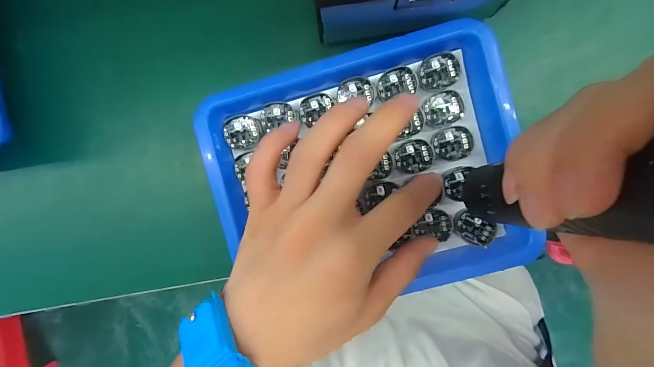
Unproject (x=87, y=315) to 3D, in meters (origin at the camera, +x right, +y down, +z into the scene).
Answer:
(-0.809, 0.445, 1.065)

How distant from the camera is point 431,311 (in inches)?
12.92

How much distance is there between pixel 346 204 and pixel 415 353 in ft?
0.73

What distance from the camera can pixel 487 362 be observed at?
0.30 m

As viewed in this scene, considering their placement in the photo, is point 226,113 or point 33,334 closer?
point 226,113

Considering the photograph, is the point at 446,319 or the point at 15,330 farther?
the point at 15,330

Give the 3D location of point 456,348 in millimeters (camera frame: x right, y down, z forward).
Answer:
(123, 159, 312)

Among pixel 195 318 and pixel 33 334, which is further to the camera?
pixel 33 334

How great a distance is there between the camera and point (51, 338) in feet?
3.42

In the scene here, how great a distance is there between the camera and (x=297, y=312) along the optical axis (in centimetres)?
16.2

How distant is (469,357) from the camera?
1.009 ft

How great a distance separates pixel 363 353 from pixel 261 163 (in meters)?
0.23

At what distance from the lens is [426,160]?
236 millimetres

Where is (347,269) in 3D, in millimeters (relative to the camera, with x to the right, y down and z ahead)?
(10, 43, 161)

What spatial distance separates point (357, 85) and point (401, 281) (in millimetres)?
137

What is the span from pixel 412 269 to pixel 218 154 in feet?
0.50

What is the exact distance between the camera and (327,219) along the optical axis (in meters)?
0.16

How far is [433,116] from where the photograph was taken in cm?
23.5

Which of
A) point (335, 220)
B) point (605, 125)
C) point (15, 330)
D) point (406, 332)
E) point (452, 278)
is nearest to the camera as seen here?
point (605, 125)

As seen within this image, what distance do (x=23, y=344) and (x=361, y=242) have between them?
4.413 ft

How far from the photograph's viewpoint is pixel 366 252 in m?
0.17

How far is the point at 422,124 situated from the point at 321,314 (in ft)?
0.49

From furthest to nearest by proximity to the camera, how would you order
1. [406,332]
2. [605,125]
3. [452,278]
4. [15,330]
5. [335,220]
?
[15,330], [406,332], [452,278], [335,220], [605,125]
